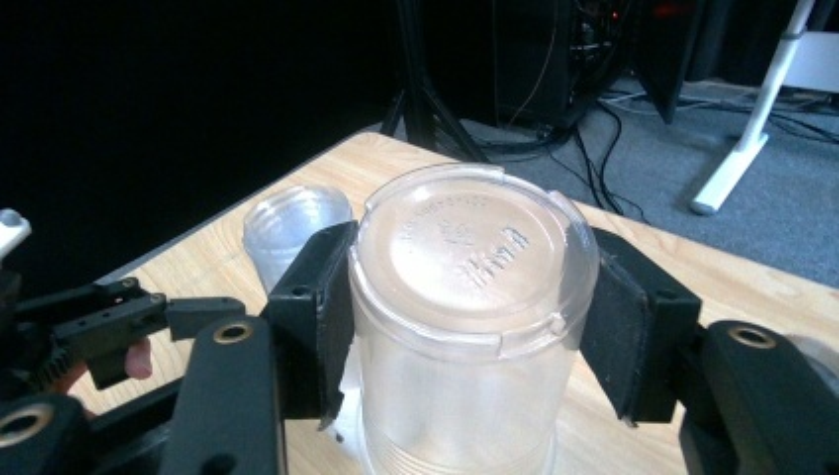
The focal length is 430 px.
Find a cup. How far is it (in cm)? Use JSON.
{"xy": [303, 208], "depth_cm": 19.7}
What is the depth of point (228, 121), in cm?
134.1
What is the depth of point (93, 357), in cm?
21.7
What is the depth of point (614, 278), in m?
0.08
